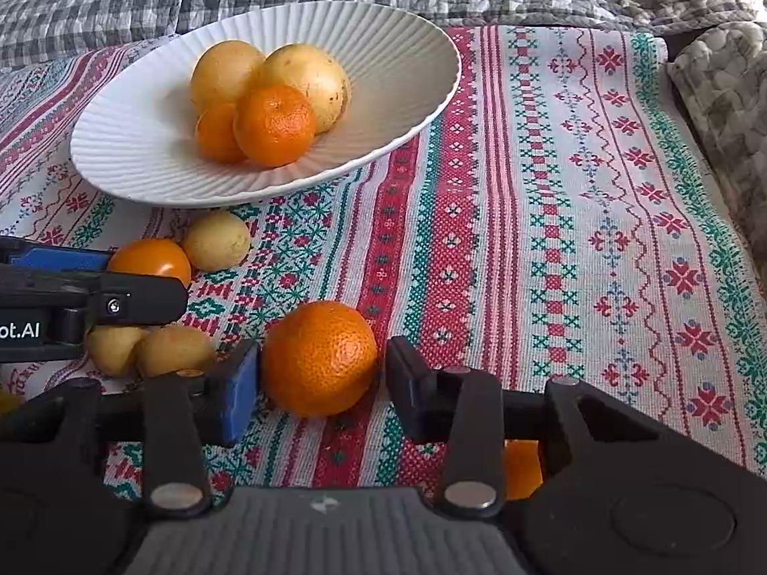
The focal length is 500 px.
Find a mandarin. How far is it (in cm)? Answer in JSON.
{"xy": [319, 358], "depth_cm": 14.0}
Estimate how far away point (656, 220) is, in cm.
17.8
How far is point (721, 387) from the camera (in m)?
0.12
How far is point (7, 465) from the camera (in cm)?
5.5
